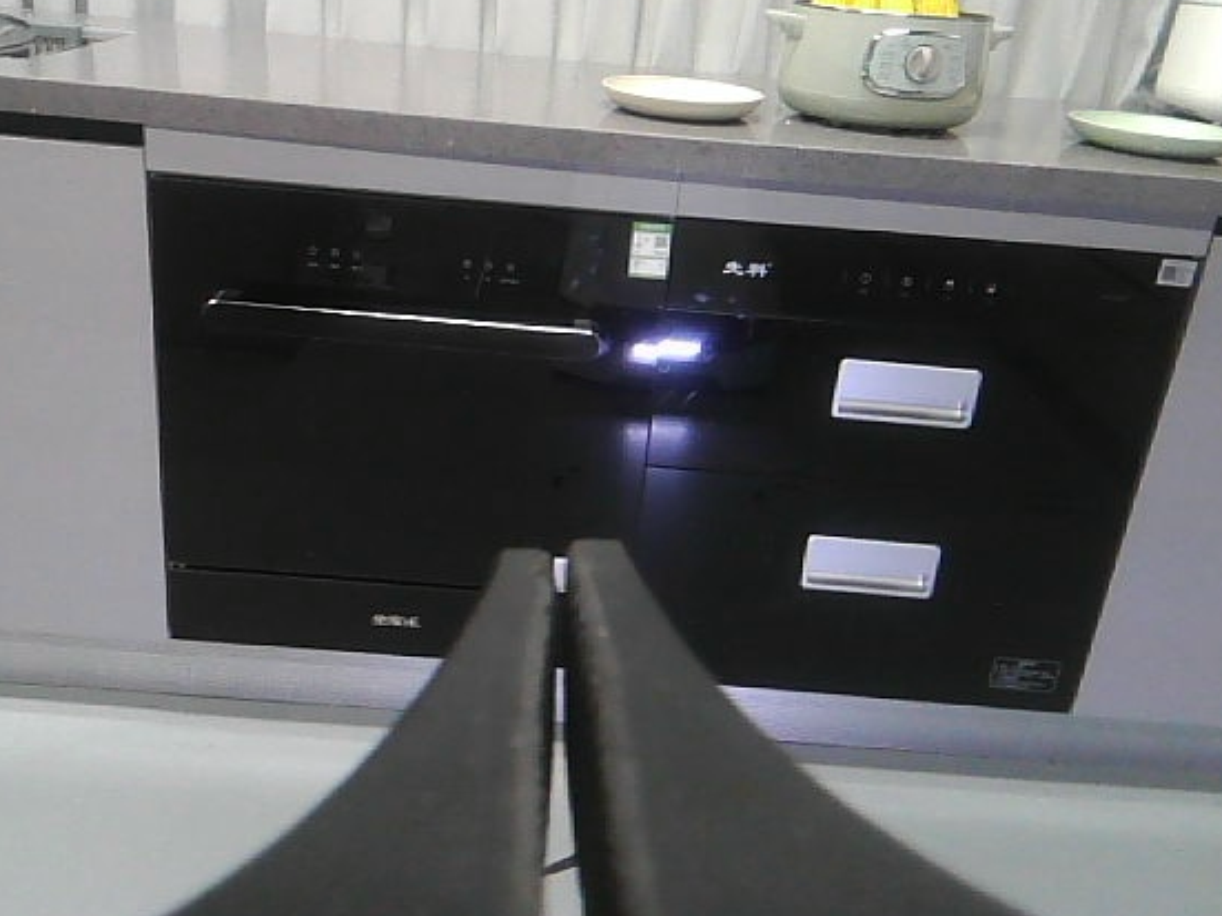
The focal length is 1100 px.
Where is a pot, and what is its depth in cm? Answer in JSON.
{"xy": [859, 67], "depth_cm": 126.0}
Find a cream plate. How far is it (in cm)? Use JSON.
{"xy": [1136, 134], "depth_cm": 126.8}
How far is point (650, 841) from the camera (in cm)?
6.6
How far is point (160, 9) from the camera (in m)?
1.81
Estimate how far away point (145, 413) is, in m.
1.31
